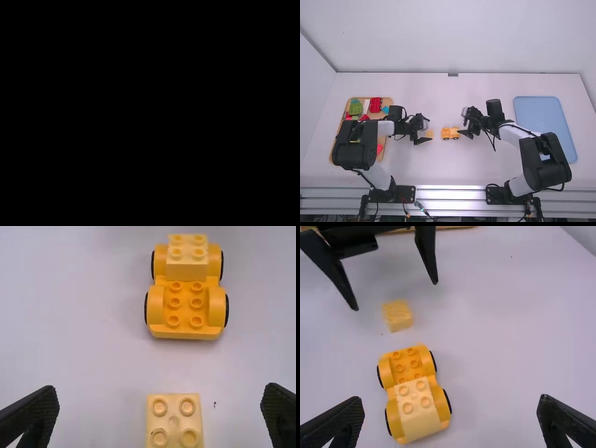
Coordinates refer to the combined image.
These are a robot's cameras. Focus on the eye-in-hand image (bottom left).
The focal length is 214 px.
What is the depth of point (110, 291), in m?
0.201
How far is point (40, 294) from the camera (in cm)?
20.5
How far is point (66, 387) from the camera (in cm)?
15.6
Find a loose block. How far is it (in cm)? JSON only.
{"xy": [174, 420], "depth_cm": 11.9}
